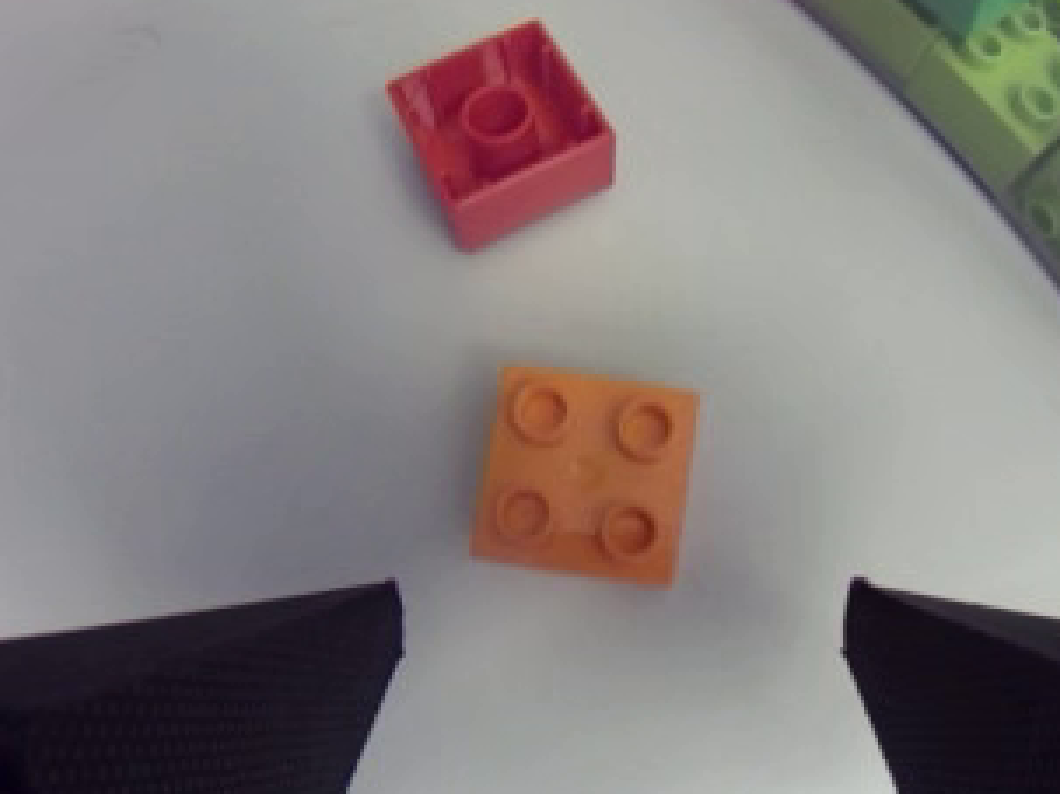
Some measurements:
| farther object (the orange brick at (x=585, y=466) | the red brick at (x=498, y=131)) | The red brick. |
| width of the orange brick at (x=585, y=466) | 3.1 cm. |
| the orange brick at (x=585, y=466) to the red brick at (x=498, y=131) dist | 6.7 cm. |
